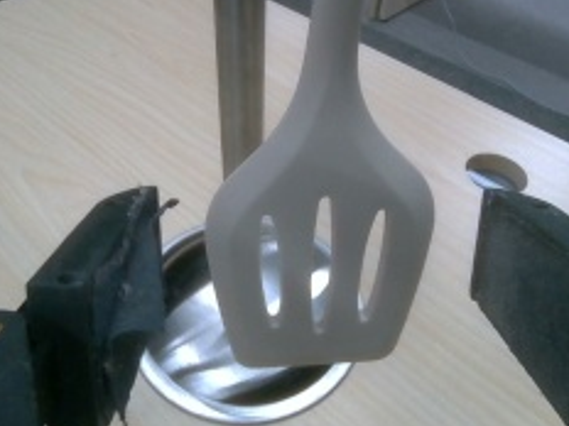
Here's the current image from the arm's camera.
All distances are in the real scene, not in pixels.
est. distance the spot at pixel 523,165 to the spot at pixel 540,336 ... 39.8 cm.
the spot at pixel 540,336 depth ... 8.4 cm.
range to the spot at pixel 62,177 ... 40.7 cm.
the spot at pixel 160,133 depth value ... 44.6 cm.
